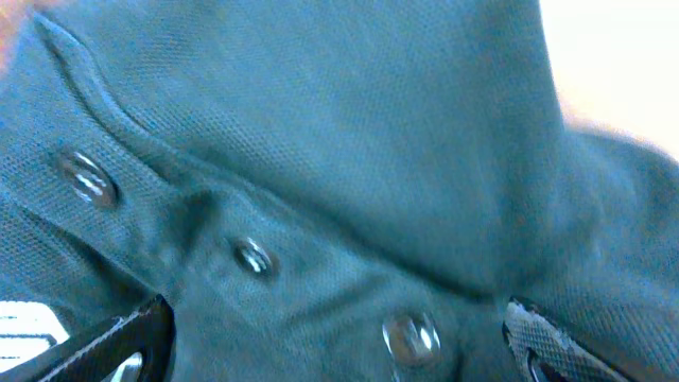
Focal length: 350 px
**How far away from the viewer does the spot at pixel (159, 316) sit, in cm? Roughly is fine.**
Roughly 9 centimetres from the viewpoint.

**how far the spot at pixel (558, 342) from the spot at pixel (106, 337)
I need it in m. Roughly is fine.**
Around 0.09 metres, point to point.

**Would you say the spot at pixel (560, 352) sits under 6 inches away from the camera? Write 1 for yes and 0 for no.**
1

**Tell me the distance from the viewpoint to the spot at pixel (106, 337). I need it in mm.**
70 millimetres, roughly.

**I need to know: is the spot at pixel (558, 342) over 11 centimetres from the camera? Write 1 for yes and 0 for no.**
0

